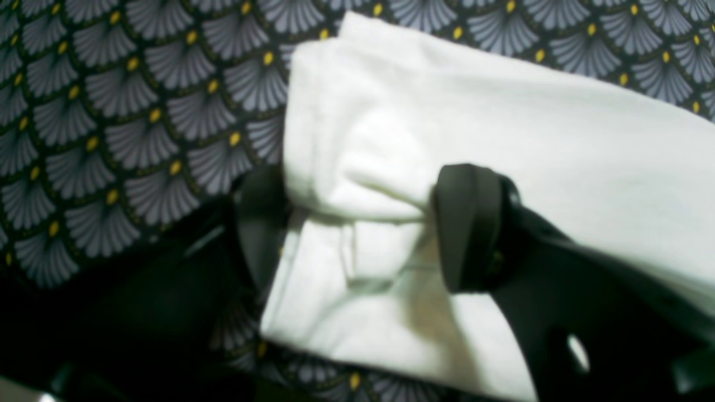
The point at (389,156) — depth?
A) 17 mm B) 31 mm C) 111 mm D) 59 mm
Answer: C) 111 mm
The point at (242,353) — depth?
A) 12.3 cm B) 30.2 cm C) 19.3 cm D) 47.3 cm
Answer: A) 12.3 cm
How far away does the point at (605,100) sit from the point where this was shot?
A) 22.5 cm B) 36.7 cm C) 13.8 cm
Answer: C) 13.8 cm
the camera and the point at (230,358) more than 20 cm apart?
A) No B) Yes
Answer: A) No
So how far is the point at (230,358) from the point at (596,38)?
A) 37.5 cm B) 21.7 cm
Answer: B) 21.7 cm
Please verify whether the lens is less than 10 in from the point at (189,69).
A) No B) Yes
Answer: B) Yes
